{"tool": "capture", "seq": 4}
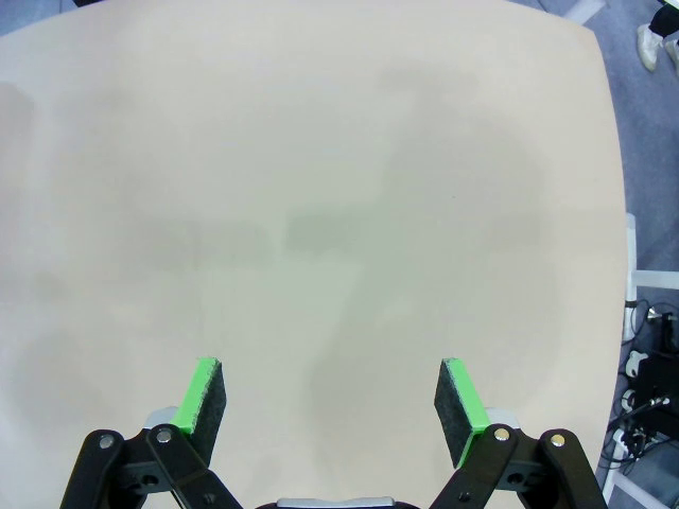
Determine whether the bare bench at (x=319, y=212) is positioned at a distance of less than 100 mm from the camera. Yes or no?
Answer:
no
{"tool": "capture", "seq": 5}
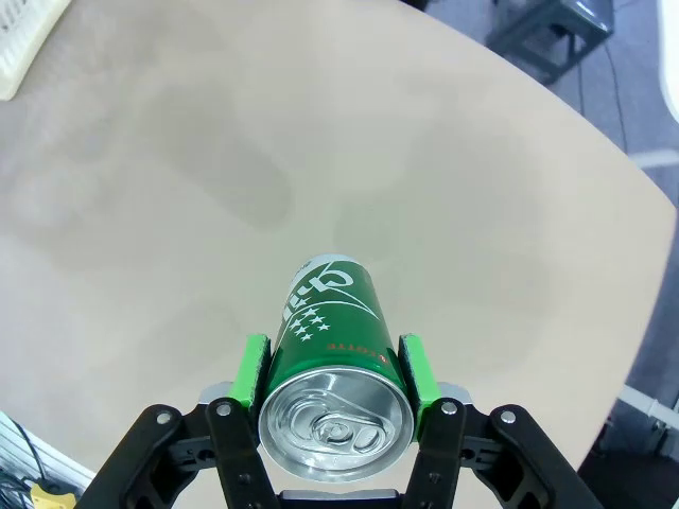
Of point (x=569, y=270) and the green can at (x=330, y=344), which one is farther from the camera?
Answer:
point (x=569, y=270)
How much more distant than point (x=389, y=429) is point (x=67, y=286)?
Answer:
203 mm
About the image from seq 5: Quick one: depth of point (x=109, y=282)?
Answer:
323 mm
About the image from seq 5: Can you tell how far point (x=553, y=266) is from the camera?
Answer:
370 mm
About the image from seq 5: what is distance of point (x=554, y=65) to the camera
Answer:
1144 mm
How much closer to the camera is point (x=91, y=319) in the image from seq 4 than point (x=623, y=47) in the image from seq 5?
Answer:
949 mm
